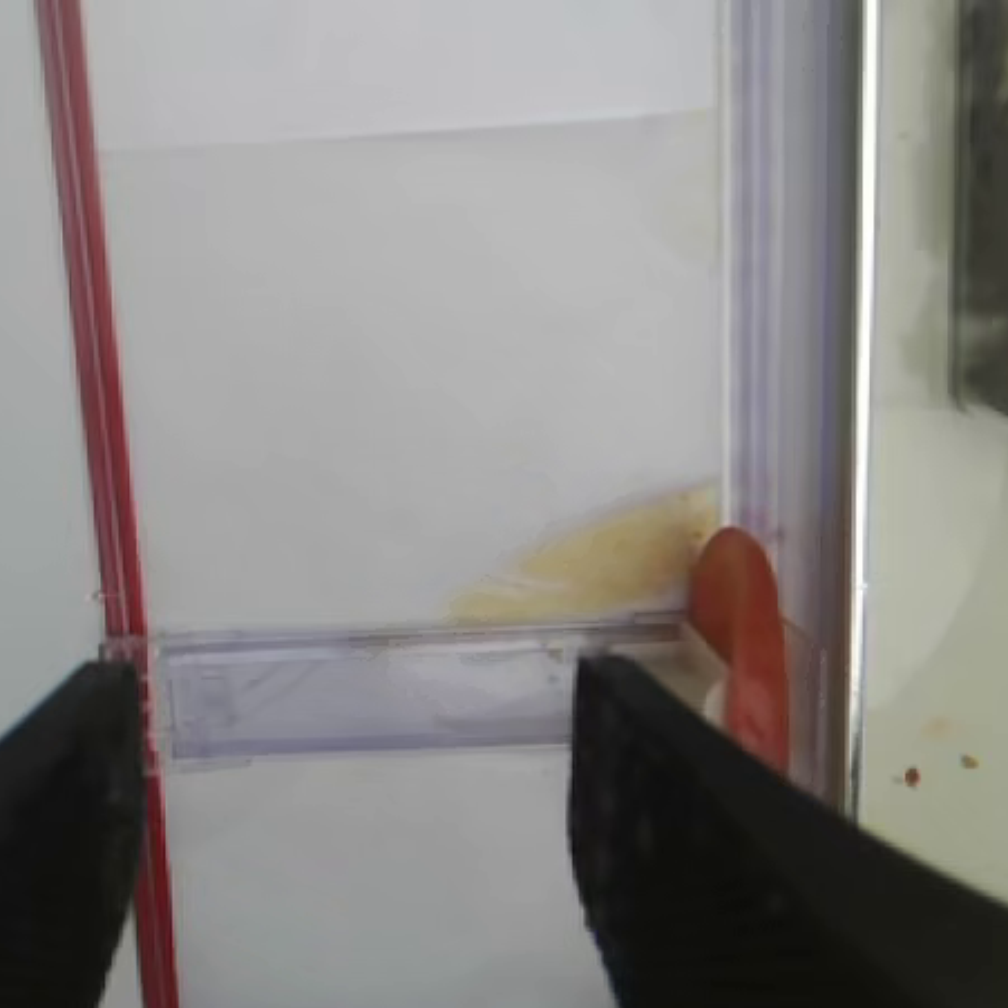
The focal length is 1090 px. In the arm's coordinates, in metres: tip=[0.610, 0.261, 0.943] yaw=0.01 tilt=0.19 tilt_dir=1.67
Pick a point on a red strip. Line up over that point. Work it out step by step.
Red strip: at (63, 34)
Going straight down, the gripper lands at: (359, 471)
Offset right in the image ≈ -0.071 m
Offset up in the image ≈ 0.108 m
Image right, in the arm's axes = (cos(yaw), sin(yaw)) = (cos(0.01), sin(0.01)) = (1.000, 0.010)
Image up, in the arm's axes = (-sin(yaw), cos(yaw)) = (-0.010, 1.000)
Move = offset right × image right + offset up × image up = -0.071 × (1.000, 0.010) + 0.108 × (-0.010, 1.000) = (-0.072, 0.107) m
Target = tip + move = (0.610, 0.261) + (-0.072, 0.107) = (0.538, 0.368) m
Length of the move = √((-0.072)² + 0.107²) = 0.129 m
Lined up already (within 0.02 m)? 0.129 ≥ 0.02, so no
